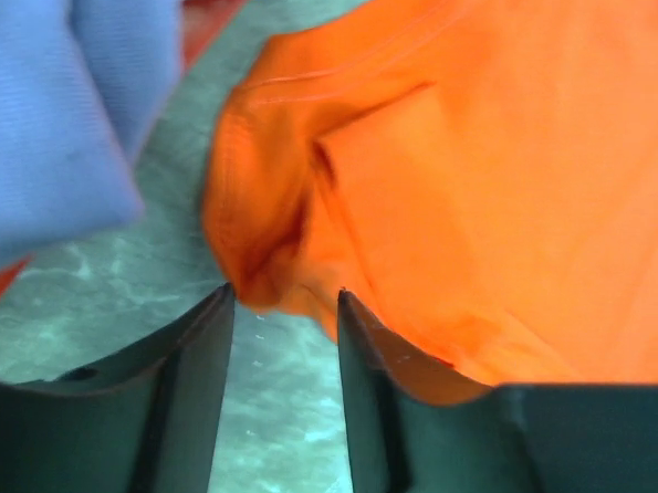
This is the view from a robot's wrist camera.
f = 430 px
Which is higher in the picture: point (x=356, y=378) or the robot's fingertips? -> the robot's fingertips
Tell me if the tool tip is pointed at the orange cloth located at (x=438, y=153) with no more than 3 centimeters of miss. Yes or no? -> no
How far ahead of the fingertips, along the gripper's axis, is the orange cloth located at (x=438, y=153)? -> 8.8 centimeters
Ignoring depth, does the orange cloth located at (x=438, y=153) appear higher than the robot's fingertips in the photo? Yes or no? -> yes
